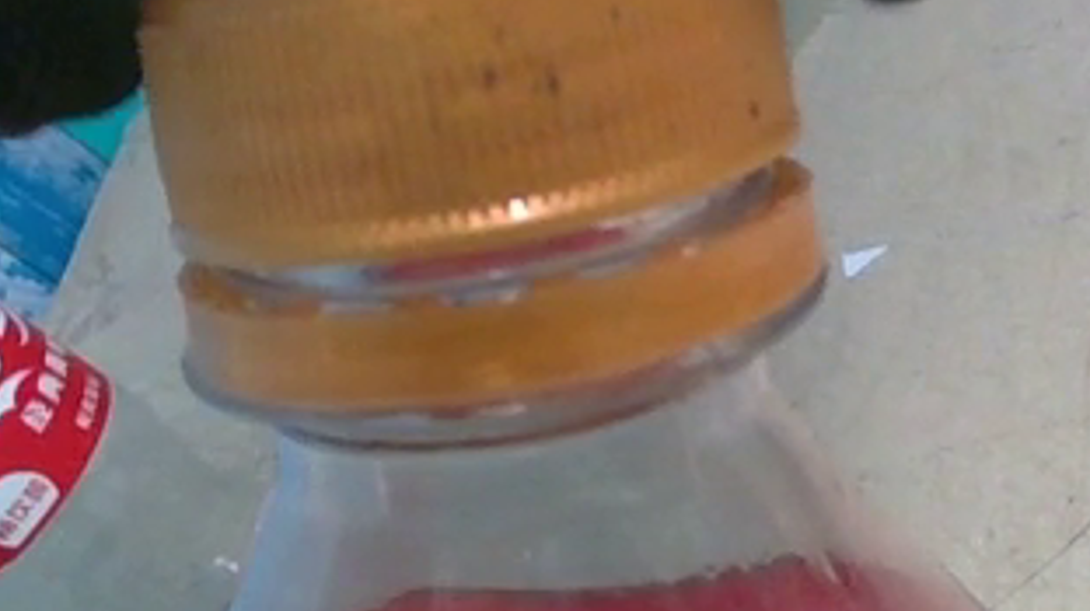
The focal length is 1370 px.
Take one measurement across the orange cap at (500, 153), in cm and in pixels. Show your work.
True span ≈ 2.8 cm
Edge pixels: (172, 210), (795, 103)
Span in pixels = √((795 − 172)² + (210 − 103)²) = 632 px
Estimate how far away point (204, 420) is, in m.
0.549
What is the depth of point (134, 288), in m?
0.675
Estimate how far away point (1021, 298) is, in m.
0.334
